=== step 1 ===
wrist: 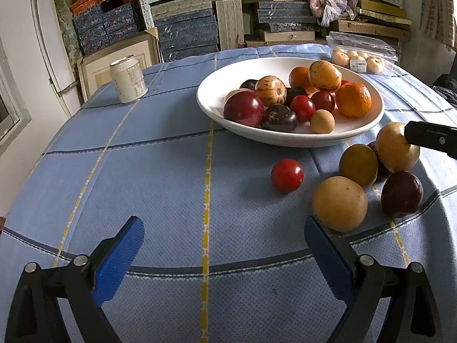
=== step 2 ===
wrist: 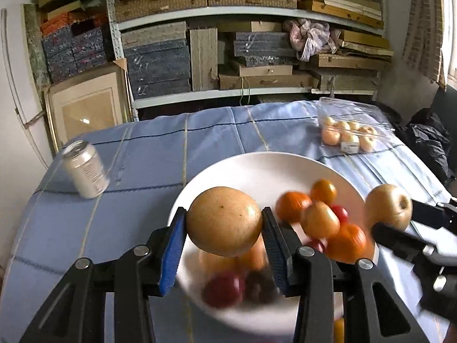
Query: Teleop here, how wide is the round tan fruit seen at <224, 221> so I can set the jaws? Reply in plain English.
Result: About 43 mm.
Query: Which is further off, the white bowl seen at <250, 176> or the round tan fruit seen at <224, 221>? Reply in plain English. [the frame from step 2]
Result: the white bowl
